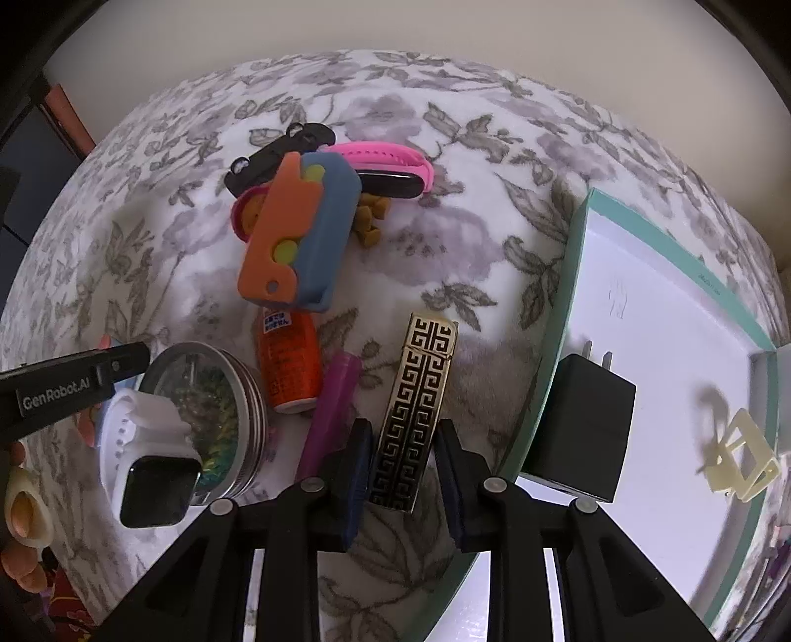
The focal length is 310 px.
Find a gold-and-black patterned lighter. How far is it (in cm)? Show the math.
Pixel: (416, 410)
Endpoints: (388, 405), (439, 418)
Apparent span = √((439 - 388)² + (418 - 405)²) = 53 px
Actual span ≈ 2.0 cm
Depth = focal length × actual span / apparent span = 310 × 2.0 / 53 = 11.7 cm
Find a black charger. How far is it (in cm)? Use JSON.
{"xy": [579, 425], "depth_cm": 9.5}
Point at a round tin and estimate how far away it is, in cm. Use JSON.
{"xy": [223, 410], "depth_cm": 10.2}
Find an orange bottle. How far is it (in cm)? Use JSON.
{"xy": [289, 361], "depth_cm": 11.7}
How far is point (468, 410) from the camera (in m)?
0.127
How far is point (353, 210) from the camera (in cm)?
11.3
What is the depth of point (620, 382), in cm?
10.0
